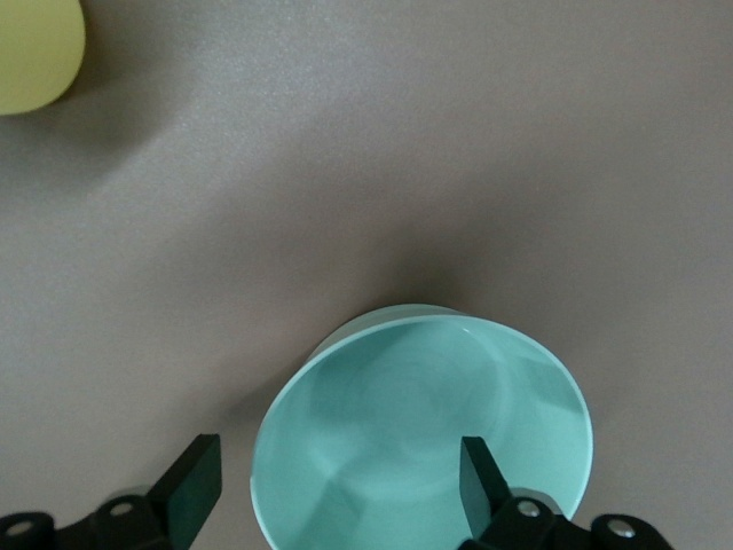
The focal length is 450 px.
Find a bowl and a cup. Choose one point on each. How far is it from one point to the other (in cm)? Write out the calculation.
Bowl: pixel (424, 435), depth ≈ 19.5 cm
Cup: pixel (34, 52), depth ≈ 12.9 cm
Gap across the image ≈ 18.2 cm
Depth gap = 19.5 - 12.9 = 6.6 cm
Straight-line distance = √(gap across the image² + depth gap²) = √(18.2² + 6.6²) = 19.4 cm
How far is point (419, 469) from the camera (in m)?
0.196
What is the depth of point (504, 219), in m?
0.172
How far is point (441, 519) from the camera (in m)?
0.184
